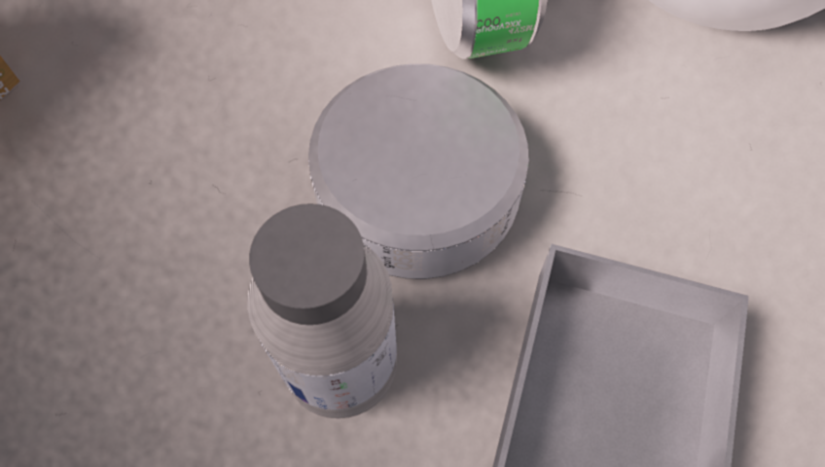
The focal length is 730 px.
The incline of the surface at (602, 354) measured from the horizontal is 0 degrees.
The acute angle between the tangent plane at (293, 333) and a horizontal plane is 66 degrees.
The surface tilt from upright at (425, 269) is 0 degrees.
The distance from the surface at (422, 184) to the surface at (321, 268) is 9.1 centimeters.
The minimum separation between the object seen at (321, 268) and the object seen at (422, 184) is 1.6 centimeters.
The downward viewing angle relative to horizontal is 64 degrees.
